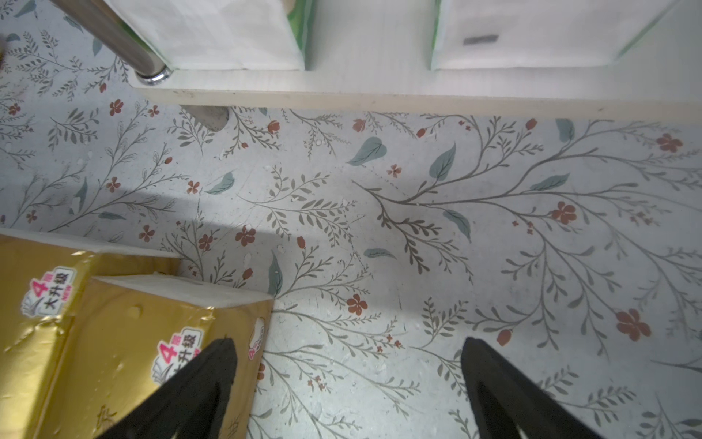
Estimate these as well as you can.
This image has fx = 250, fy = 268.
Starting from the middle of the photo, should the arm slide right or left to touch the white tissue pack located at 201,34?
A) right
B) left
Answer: B
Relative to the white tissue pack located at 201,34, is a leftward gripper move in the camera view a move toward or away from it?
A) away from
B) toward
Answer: B
